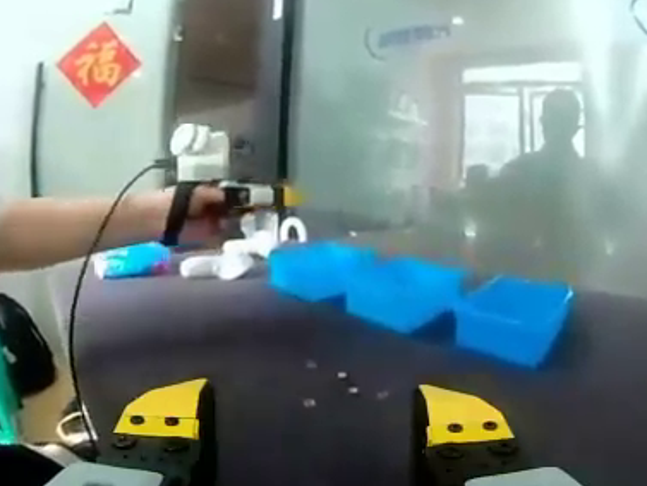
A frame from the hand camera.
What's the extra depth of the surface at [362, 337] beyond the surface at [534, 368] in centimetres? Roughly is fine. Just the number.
10
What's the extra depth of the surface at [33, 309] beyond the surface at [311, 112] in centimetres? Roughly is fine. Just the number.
39
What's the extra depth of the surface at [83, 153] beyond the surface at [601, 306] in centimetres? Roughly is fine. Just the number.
96
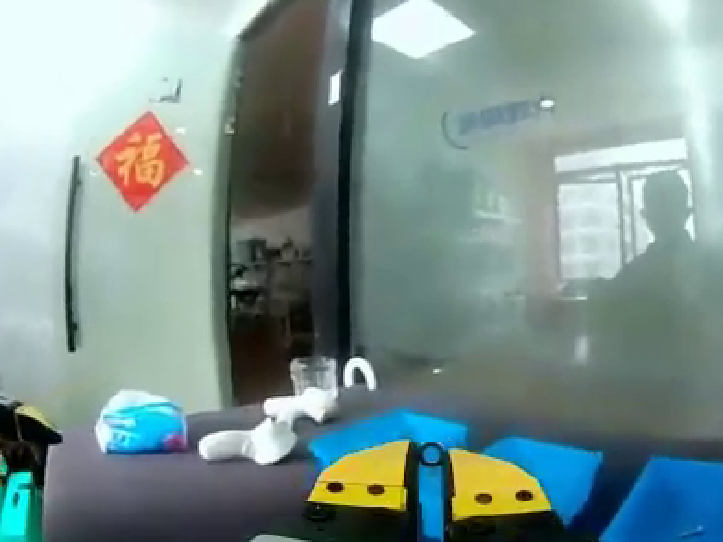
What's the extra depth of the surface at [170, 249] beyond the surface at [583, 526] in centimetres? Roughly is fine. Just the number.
129
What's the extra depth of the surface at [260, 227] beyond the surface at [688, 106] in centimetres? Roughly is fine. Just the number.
110
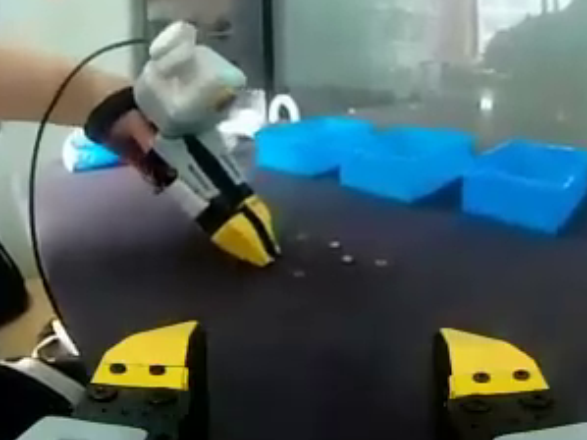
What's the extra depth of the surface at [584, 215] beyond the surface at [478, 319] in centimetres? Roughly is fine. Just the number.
12
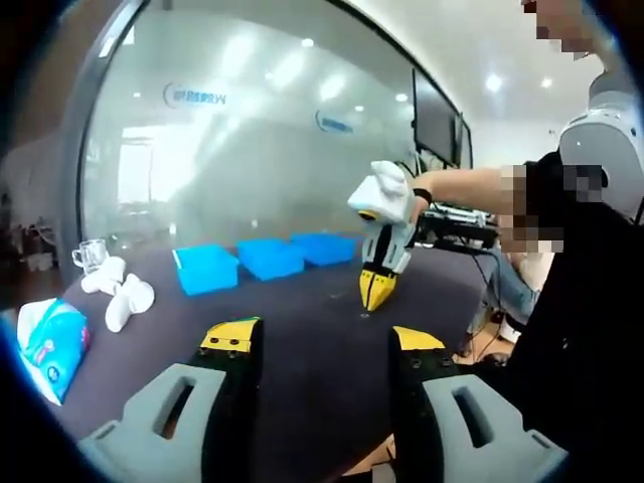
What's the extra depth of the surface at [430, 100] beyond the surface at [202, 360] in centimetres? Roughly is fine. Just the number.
72
